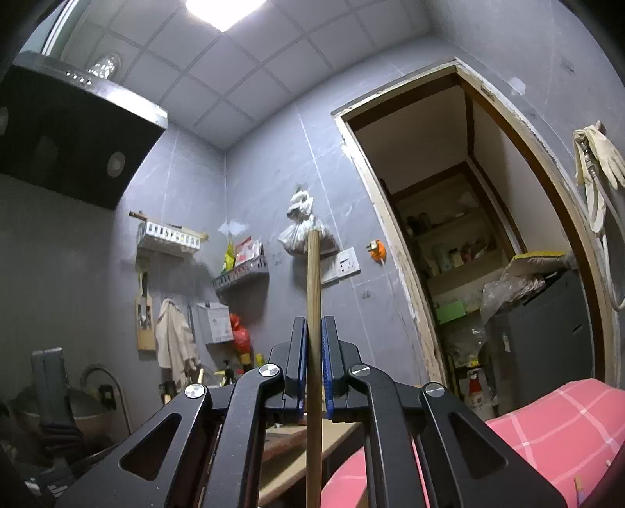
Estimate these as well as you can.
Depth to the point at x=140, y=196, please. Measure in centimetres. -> 82.3 centimetres
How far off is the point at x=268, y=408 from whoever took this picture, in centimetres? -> 6.7 centimetres
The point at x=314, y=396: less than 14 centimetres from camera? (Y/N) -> Y
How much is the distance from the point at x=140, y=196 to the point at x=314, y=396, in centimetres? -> 109.1 centimetres
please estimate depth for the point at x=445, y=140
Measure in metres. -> 1.585 metres
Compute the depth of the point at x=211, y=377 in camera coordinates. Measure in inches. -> 32.1 inches
